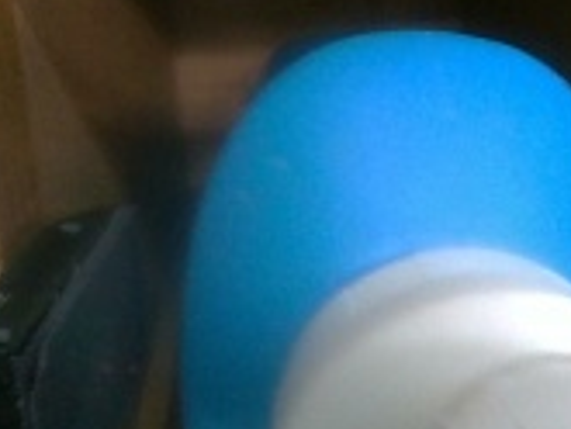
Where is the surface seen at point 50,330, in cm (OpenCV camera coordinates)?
(-2.2, 1.1, 7.0)

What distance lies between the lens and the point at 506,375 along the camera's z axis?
5.5 cm

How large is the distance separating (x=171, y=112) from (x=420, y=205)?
153 millimetres

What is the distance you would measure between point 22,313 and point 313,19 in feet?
0.57

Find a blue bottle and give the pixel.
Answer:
[399, 309]

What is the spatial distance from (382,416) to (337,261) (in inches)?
0.72

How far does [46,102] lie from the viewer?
10.4cm

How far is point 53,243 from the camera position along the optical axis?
3.35 inches

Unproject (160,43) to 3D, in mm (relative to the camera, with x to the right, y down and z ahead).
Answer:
(-34, -47, 208)

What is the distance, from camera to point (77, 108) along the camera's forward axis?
10.9 cm

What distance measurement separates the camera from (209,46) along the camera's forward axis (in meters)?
0.23

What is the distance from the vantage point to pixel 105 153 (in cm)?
13.2

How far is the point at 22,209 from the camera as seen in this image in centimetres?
8.2

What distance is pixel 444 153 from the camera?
3.01 inches
